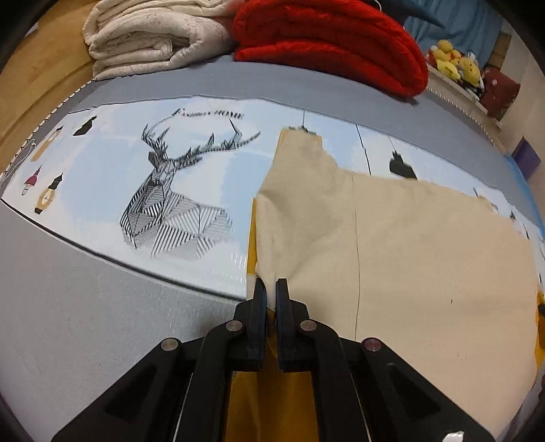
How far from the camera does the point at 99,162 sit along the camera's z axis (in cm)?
21.4

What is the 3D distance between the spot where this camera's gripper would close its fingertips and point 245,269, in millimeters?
44

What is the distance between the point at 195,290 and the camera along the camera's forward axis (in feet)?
0.507

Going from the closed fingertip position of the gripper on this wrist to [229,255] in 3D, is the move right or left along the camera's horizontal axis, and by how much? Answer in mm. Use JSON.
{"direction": "left", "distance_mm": 35}

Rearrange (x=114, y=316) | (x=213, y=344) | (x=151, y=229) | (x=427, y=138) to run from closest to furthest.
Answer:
(x=213, y=344) → (x=114, y=316) → (x=151, y=229) → (x=427, y=138)

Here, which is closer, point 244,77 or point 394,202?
point 394,202

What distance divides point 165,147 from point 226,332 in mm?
248

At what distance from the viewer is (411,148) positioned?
301mm

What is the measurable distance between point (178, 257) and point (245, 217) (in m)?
0.071

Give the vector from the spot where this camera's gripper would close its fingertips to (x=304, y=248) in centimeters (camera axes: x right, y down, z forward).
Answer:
(2.8, -2.0, 4.3)

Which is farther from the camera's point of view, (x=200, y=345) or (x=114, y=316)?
(x=114, y=316)

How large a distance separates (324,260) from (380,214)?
0.303 feet

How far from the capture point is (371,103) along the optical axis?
1.224ft

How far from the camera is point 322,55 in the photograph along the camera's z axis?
386mm

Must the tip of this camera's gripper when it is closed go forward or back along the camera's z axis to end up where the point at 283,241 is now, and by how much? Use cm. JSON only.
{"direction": "forward", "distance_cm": 3.6}

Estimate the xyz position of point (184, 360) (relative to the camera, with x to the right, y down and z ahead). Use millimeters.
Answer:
(-32, 49, 62)

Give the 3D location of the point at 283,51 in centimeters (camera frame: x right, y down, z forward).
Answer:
(3.0, -44.8, 38.5)

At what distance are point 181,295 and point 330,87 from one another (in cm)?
48.8

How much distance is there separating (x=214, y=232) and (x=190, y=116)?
21.1 centimetres

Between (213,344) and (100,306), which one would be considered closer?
(213,344)

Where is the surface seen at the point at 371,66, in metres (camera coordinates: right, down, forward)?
(0.265, -0.436, 0.382)

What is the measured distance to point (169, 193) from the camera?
0.197 meters

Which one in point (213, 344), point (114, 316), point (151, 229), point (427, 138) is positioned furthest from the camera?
point (427, 138)

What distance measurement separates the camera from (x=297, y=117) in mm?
291

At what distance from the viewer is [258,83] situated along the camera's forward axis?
34.9 cm

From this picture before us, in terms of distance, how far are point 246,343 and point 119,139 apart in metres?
0.340

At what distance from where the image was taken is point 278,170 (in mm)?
222
